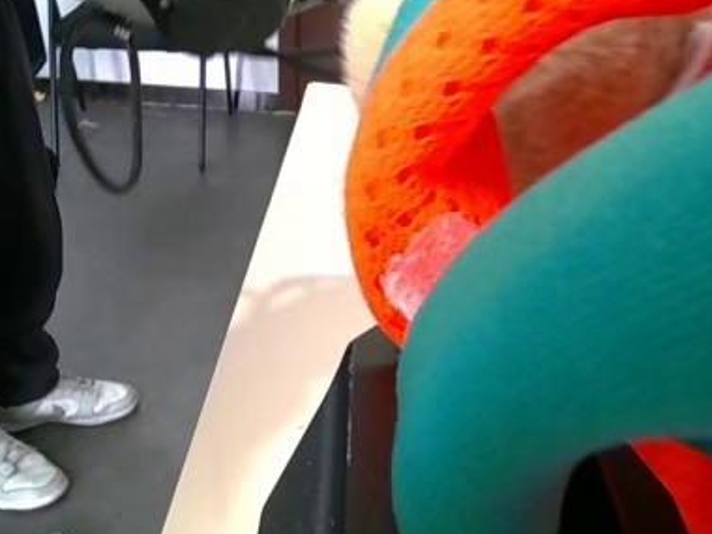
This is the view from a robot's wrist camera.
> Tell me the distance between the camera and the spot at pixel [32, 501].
1233 mm
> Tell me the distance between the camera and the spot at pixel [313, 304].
445 mm
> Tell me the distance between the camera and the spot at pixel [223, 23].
330 mm
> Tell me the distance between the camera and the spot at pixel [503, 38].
61 mm
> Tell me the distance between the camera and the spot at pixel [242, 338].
410 mm
